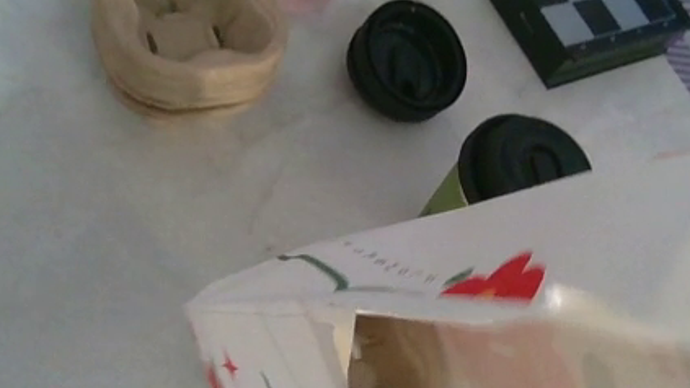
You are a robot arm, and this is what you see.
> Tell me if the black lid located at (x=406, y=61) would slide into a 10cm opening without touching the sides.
yes
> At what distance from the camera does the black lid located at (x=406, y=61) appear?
49.4cm
